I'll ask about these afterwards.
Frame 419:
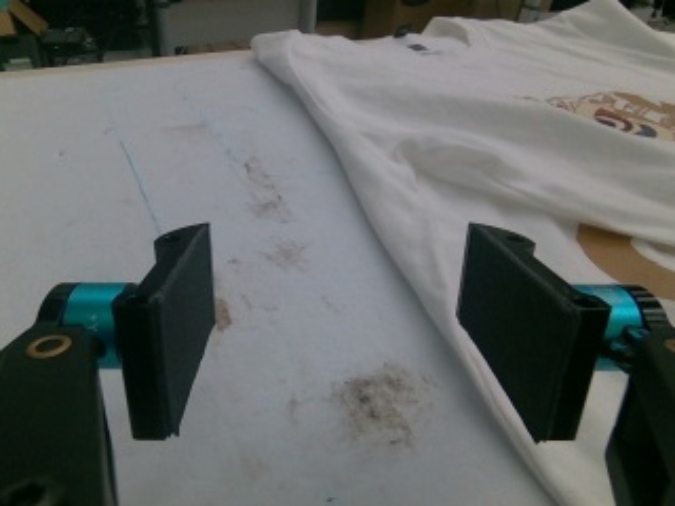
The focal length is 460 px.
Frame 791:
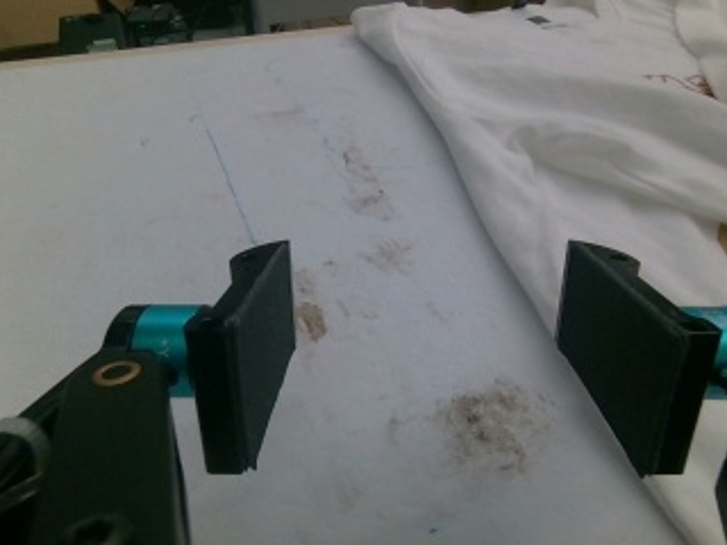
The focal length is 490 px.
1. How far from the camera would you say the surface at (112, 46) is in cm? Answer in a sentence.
That's 129.5 cm.
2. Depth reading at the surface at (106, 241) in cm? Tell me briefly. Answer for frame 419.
Close to 18.8 cm.
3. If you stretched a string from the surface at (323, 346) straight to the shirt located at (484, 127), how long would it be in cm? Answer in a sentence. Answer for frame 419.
My estimate is 18.8 cm.
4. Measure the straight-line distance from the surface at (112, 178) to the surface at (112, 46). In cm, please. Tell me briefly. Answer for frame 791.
Roughly 130.8 cm.
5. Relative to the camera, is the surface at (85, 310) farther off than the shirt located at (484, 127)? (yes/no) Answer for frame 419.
no
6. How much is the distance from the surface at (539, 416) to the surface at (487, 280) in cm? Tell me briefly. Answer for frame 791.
Roughly 5.6 cm in a straight line.
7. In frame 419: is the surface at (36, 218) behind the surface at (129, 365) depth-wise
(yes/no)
yes
